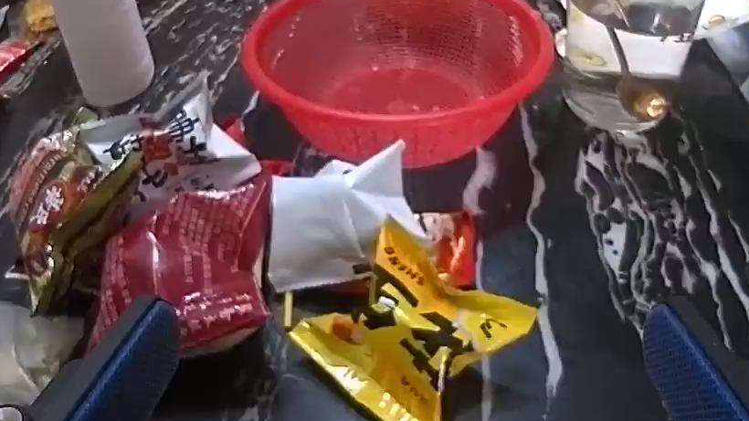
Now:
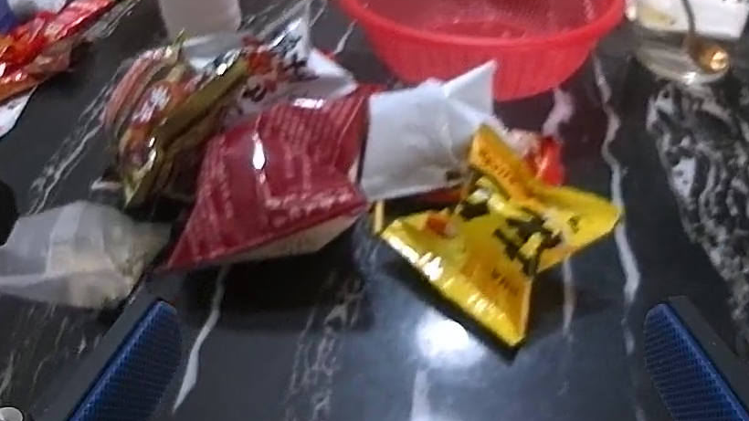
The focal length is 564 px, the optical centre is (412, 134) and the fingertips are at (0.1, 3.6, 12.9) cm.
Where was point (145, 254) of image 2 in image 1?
[61, 351]
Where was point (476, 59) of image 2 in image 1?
[384, 138]
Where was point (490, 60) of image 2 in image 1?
[399, 139]
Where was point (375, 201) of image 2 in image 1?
[284, 292]
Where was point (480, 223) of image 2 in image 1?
[386, 332]
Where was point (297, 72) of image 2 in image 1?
[197, 156]
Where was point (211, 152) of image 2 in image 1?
[110, 254]
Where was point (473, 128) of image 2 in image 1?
[379, 220]
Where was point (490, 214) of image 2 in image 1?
[396, 324]
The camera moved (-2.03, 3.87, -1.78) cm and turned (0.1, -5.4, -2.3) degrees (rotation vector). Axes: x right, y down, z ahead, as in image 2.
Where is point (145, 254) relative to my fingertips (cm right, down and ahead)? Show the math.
Same point in image 1: (61, 351)
Lens distortion: too large to triangulate
Estimated depth: about 24.3 cm
Right of the camera: about -12.7 cm
Down from the camera: about 5.7 cm
Offset = (right, down, depth) - fingertips = (-12.7, 5.7, 24.3) - (0.1, 3.6, 12.9) = (-12.8, 2.1, 11.4) cm
Would closing now pinch that exact spot? no
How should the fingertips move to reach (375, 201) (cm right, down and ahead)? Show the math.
Same point in image 1: (284, 292)
Lens distortion: too large to triangulate
Estimated depth: about 27.0 cm
Right of the camera = (x - centre x) * depth / focal length = (375 - 412) * 27.0 / 564 = -1.8 cm
Down from the camera = (y - centre y) * depth / focal length = (201 - 134) * 27.0 / 564 = 3.2 cm
Offset = (right, down, depth) - fingertips = (-1.8, 3.2, 27.0) - (0.1, 3.6, 12.9) = (-1.9, -0.4, 14.1) cm
Would closing now pinch that exact spot? no
